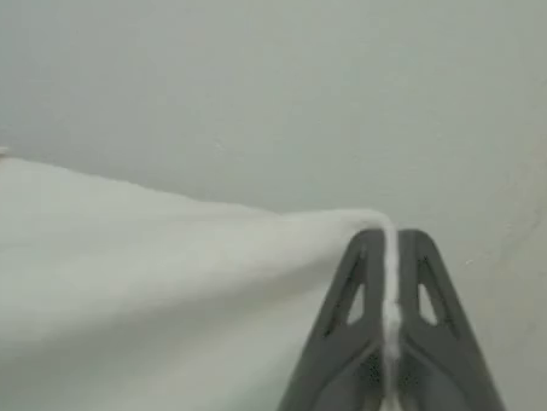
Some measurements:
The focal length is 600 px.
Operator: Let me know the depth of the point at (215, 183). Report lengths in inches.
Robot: In this image, the depth of the point at (215, 183) is roughly 9.0 in.
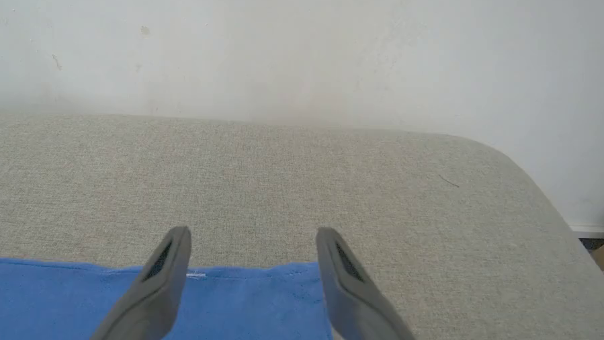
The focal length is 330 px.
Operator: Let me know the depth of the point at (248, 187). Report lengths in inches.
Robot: In this image, the depth of the point at (248, 187) is roughly 10.9 in.
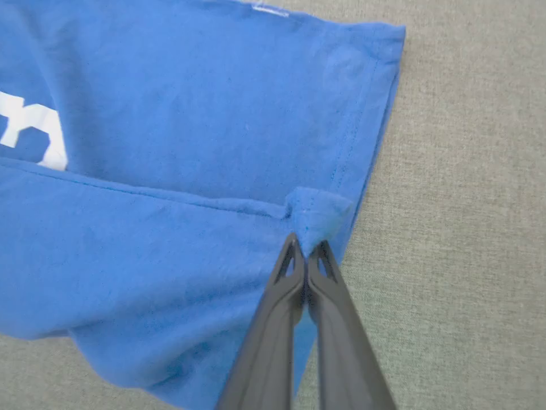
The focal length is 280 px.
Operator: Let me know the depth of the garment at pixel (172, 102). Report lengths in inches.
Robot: In this image, the depth of the garment at pixel (172, 102) is roughly 7.1 in.
